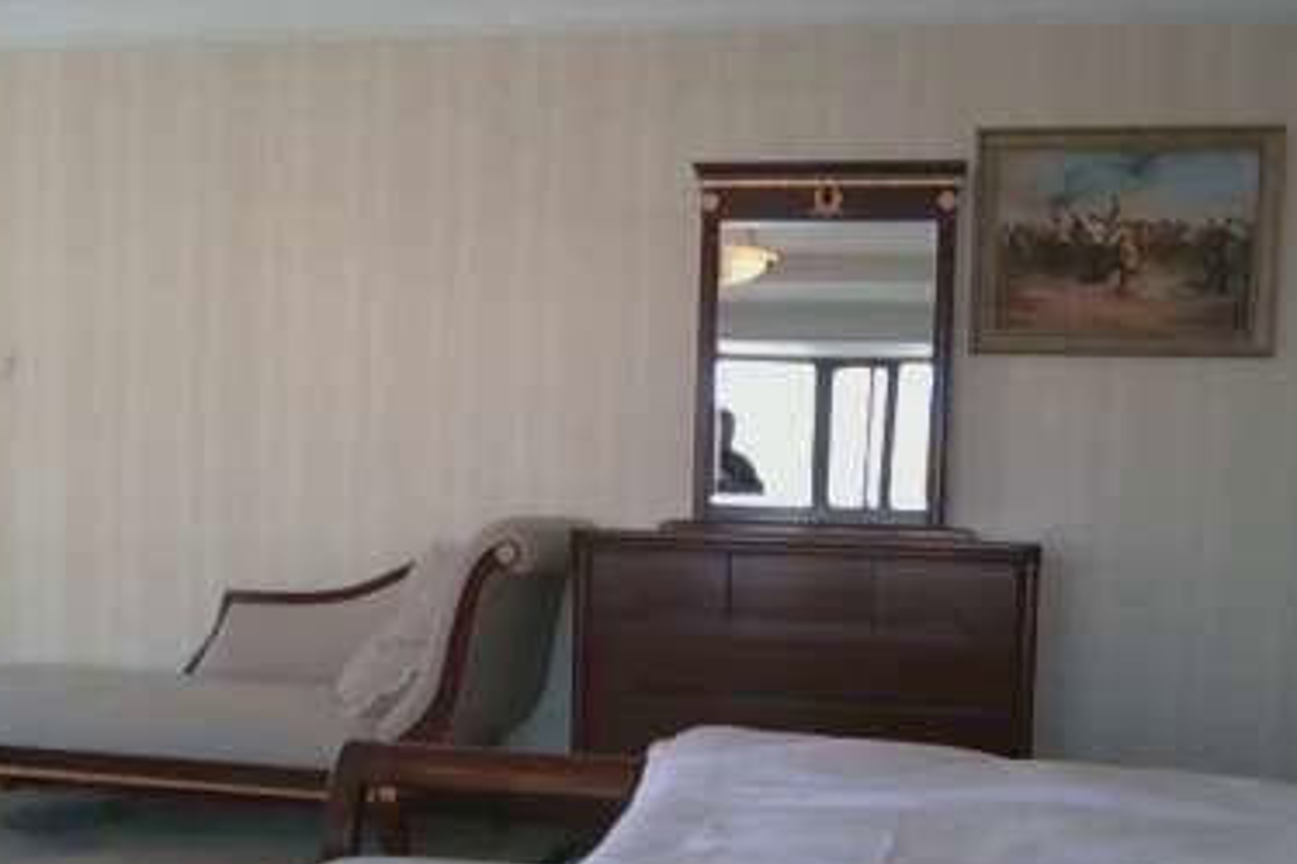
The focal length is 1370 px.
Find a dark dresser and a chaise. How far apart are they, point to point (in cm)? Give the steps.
Dark dresser: pixel (889, 633), depth ≈ 331.9 cm
Chaise: pixel (428, 650), depth ≈ 327.2 cm
Offset in the image plane ≈ 110.9 cm
Depth offset = 331.9 - 327.2 = 4.7 cm
Distance = sqrt(offset in the image plane^2 + depth offset^2) = sqrt(110.9^2 + 4.7^2) = 111.0 cm
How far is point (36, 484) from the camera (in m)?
4.125
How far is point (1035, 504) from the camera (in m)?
3.711
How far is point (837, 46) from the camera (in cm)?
370.8
